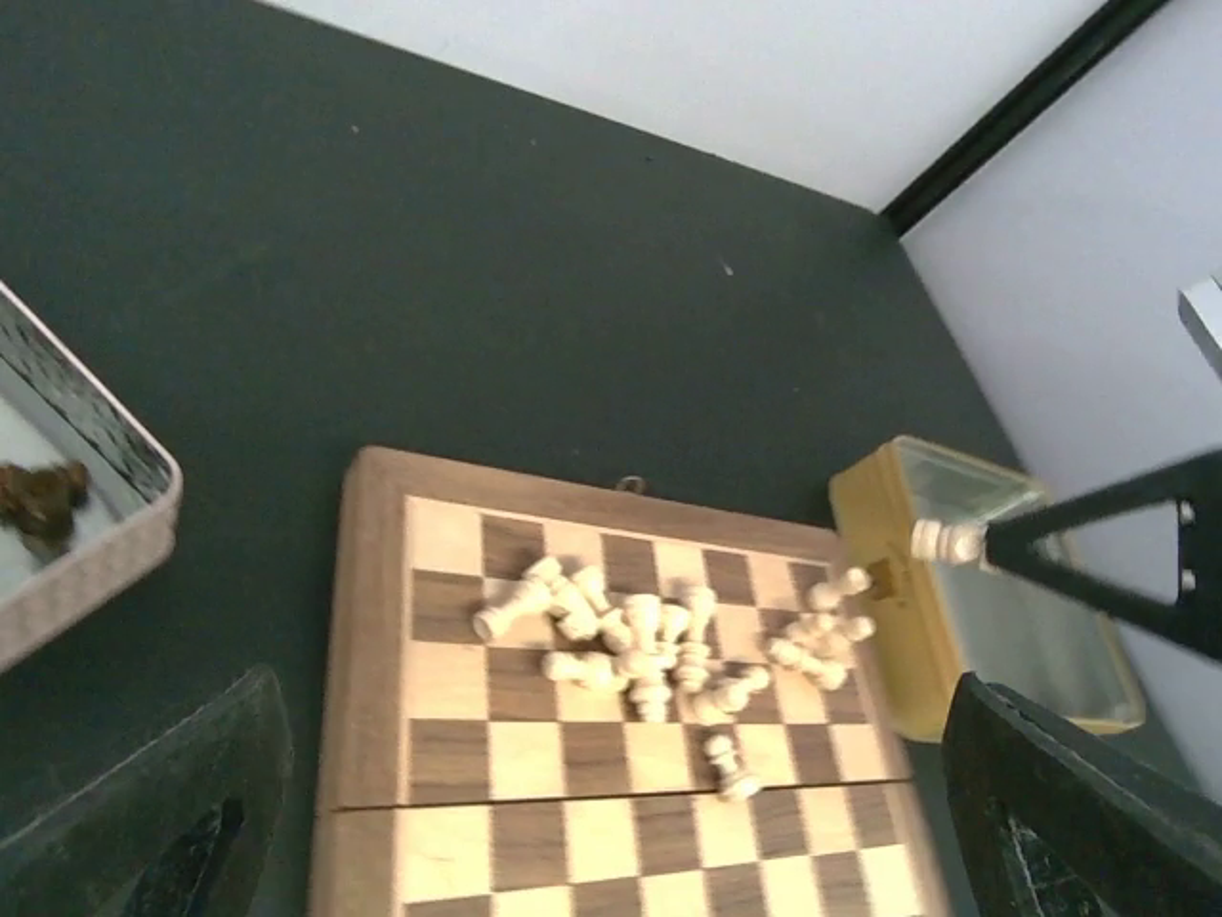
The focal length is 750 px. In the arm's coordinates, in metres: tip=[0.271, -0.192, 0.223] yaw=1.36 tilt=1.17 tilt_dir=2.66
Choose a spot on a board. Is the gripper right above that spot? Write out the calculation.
Board: pixel (485, 788)
Spot straight below the gripper: (277, 898)
Error right in the picture ≈ 0.058 m
Error up in the picture ≈ 0.038 m
Picture right, in the arm's axes = (cos(yaw), sin(yaw)) = (cos(1.36), sin(1.36)) = (0.209, 0.978)
Picture up, in the arm's axes = (-sin(yaw), cos(yaw)) = (-0.978, 0.209)
Move = error right × picture right + error up × picture up = 0.058 × (0.209, 0.978) + 0.038 × (-0.978, 0.209) = (-0.025, 0.065) m
Goal = tip + move = (0.271, -0.192) + (-0.025, 0.065) = (0.246, -0.127) m
Length of the move = √((-0.025)² + 0.065²) = 0.070 m
Lined up (within 0.02 m)? 0.070 ≥ 0.02, so no
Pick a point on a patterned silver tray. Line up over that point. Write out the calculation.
Patterned silver tray: pixel (62, 415)
Spot straight below the gripper: (277, 898)
Error right in the picture ≈ -0.119 m
Error up in the picture ≈ 0.147 m
Picture right, in the arm's axes = (cos(yaw), sin(yaw)) = (cos(1.36), sin(1.36)) = (0.209, 0.978)
Picture up, in the arm's axes = (-sin(yaw), cos(yaw)) = (-0.978, 0.209)
Move = error right × picture right + error up × picture up = -0.119 × (0.209, 0.978) + 0.147 × (-0.978, 0.209) = (-0.169, -0.086) m
Goal = tip + move = (0.271, -0.192) + (-0.169, -0.086) = (0.102, -0.278) m
Length of the move = √((-0.169)² + (-0.086)²) = 0.190 m
Lined up already (within 0.02 m)? 0.190 ≥ 0.02, so no
